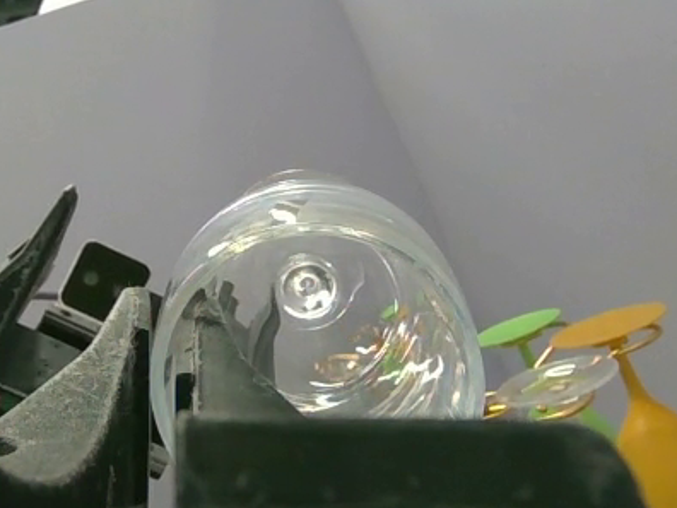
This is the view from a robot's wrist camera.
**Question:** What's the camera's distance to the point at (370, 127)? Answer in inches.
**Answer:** 42.4 inches.

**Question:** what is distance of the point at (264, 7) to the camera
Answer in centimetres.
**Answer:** 103.7 centimetres.

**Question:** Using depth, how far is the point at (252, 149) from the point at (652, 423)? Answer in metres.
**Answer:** 0.617 metres.

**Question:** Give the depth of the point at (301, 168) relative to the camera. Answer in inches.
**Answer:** 40.2 inches.

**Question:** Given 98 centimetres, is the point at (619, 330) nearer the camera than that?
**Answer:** Yes.

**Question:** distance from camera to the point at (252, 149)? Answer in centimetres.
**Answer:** 99.3 centimetres.

